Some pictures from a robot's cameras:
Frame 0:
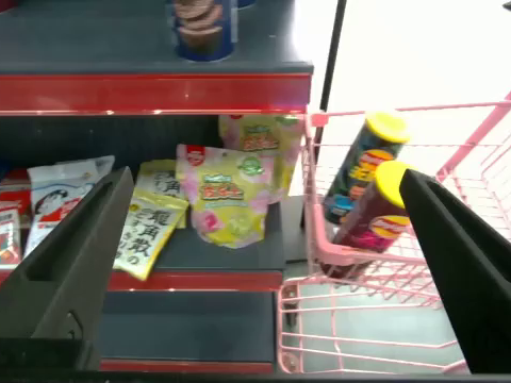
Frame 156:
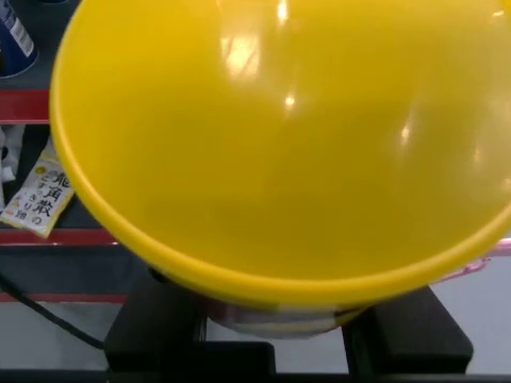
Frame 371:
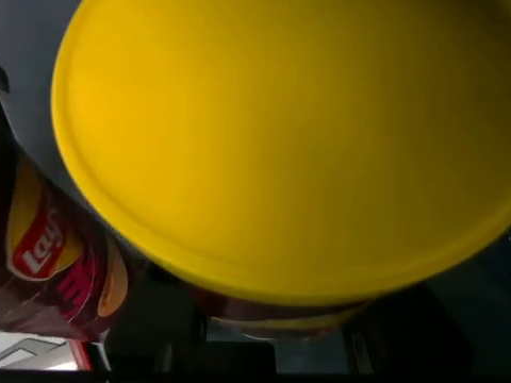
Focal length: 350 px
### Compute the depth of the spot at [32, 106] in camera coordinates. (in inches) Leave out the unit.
13.2

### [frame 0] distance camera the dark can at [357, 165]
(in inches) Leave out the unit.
20.2

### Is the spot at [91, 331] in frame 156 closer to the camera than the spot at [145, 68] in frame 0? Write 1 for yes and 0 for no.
0

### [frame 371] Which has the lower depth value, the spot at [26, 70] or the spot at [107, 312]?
spot at [107, 312]

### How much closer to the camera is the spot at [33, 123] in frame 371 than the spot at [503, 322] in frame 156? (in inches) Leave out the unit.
37.2

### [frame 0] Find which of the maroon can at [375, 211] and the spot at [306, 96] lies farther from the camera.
maroon can at [375, 211]

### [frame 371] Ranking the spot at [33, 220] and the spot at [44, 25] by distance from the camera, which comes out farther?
spot at [44, 25]

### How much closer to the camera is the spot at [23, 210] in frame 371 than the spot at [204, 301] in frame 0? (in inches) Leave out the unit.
34.7

